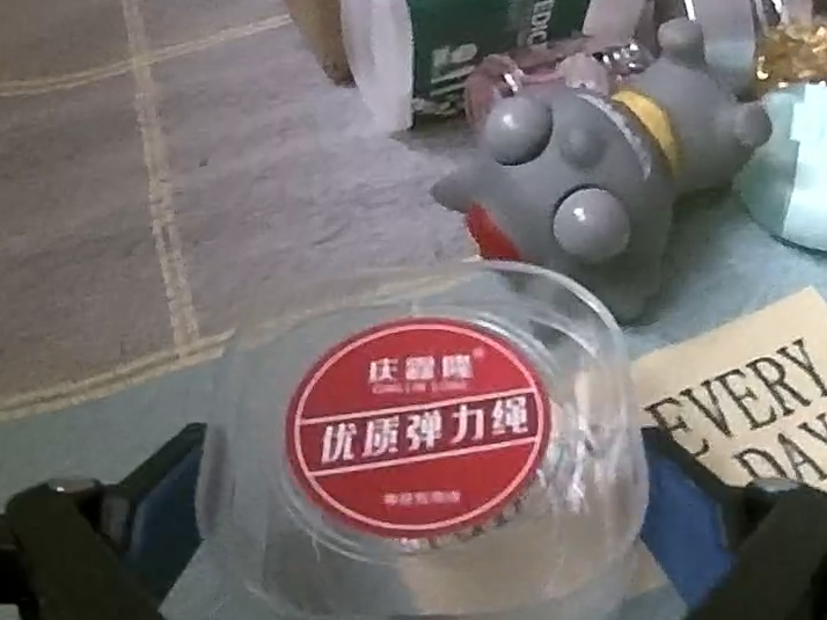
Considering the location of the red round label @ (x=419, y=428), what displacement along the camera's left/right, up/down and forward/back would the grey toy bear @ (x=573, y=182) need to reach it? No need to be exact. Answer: 3 centimetres to the left, 4 centimetres down, 5 centimetres back.
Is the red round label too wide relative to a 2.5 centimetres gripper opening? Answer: Yes.
